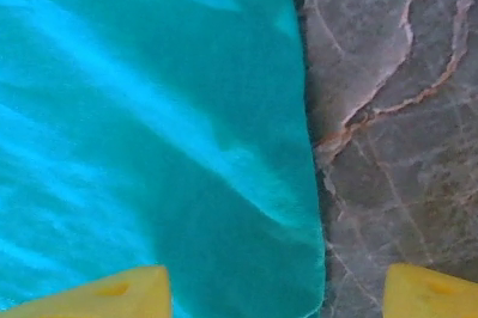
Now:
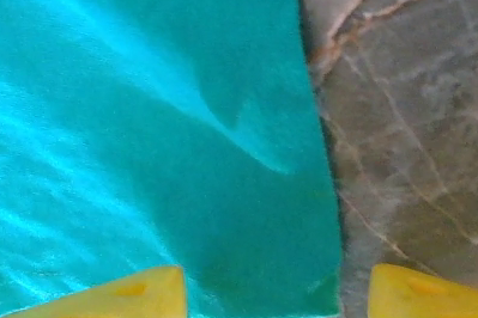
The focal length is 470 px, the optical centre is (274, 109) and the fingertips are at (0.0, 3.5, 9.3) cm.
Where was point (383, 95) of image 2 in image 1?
[384, 176]
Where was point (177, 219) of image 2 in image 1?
[177, 255]
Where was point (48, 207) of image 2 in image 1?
[48, 238]
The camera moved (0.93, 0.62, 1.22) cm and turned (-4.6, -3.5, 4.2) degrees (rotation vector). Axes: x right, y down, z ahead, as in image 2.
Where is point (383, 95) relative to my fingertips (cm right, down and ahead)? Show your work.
Match in image 1: (384, 176)
Lens distortion: small
Without the rotation = (384, 176) rotated by (4.6, 3.5, -4.2) degrees = (417, 129)
Disparity in x = 417 - 383 = 34 px
Pixels from centre = 417 - 274 = 143 px
Depth = (focal length × move right - pixels from centre × move ahead) / disparity = (470 × 0.93 - 143 × 1.22) / 34 = (437.1 - 174.46) / 34 = 262.64 / 34 = 7.7 cm
Right of the camera = (x - centre x) × depth / focal length = (383 - 274) × 7.7 / 470 = 1.8 cm
Down from the camera = (y - centre y) × depth / focal length = (95 - 109) × 7.7 / 470 = -0.2 cm
From the fingertips = (right, down, depth) - fingertips = (1.8, -0.2, 7.7) - (0.0, 3.5, 9.3) = (1.8, -3.7, -1.6) cm
If I closed now, would that point be between the fingertips? no
